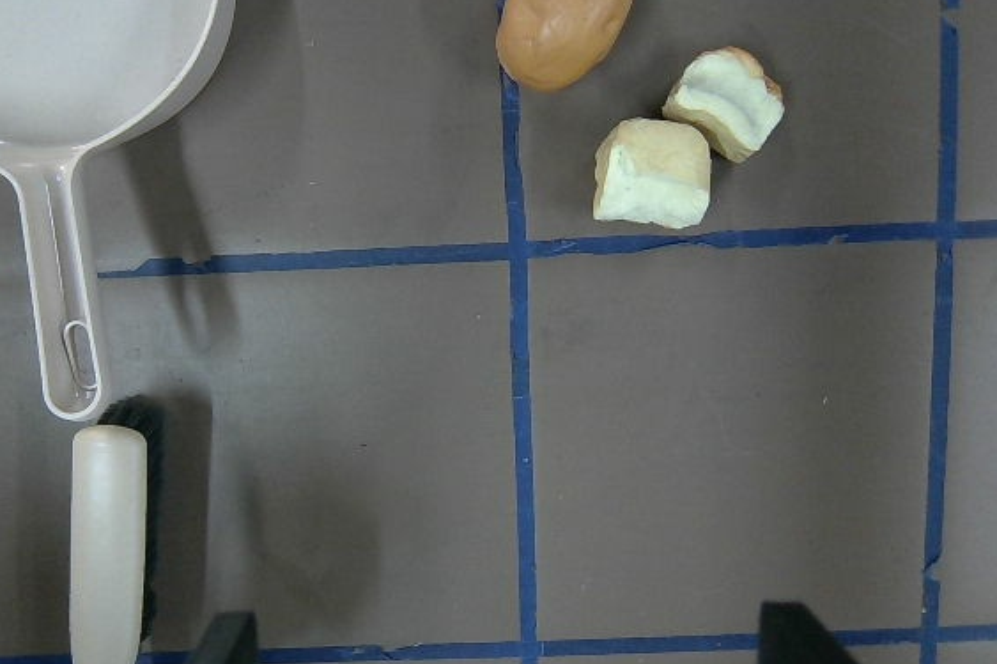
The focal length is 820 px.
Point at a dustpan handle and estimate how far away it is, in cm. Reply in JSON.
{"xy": [57, 245], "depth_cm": 39.7}
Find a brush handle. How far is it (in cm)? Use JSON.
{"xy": [108, 454], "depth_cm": 42.6}
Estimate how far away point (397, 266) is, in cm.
46.5
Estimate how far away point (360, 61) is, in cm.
45.0
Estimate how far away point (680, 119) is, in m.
0.430
